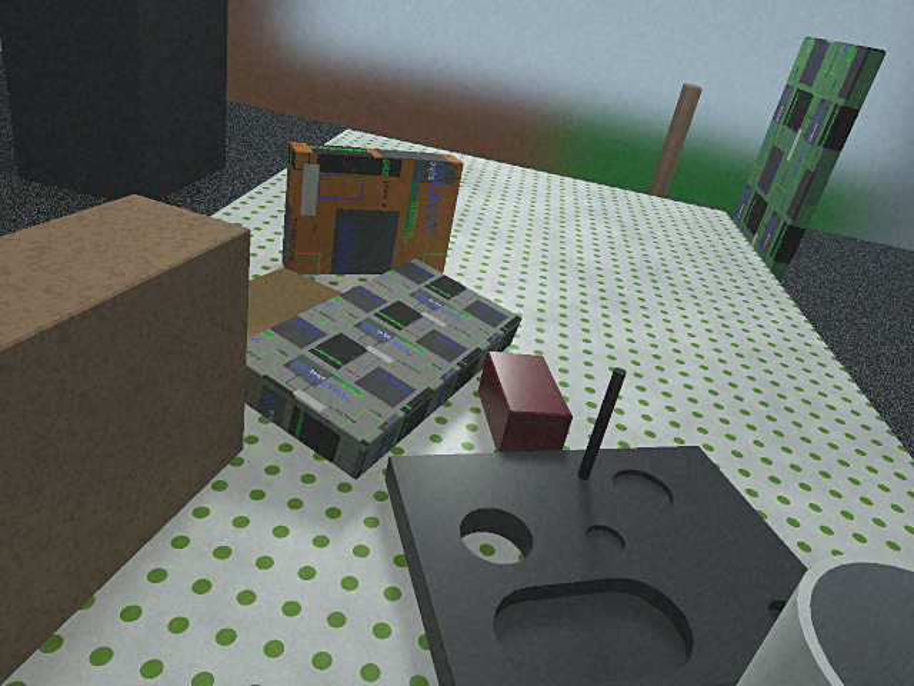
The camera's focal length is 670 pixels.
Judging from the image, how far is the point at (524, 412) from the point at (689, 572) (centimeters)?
roughly 10.4 cm
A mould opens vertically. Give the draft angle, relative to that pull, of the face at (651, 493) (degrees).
roughly 90 deg
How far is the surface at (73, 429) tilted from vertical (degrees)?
roughly 0 deg
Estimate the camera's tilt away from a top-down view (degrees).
roughly 62 deg
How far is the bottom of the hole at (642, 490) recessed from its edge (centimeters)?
roughly 0.3 cm
